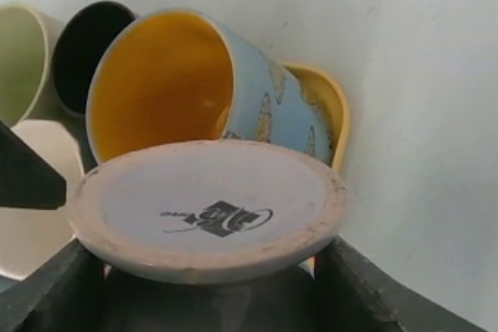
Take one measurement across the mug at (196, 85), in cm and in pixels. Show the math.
Actual size ≈ 10.4 cm
Edge pixels: (92, 85), (302, 86)
Size in pixels = sqrt((302 - 92)^2 + (86 - 85)^2) = 210 px
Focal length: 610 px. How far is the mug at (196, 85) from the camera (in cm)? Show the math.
Distance = focal length * actual size / size in pixels = 610 * 10.4 / 210 = 30.2 cm
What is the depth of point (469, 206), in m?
0.300
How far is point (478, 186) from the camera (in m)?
0.300
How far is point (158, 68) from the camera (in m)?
0.311
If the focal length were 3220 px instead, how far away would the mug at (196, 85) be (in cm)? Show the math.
Distance = focal length * actual size / size in pixels = 3220 * 10.4 / 210 = 159.5 cm
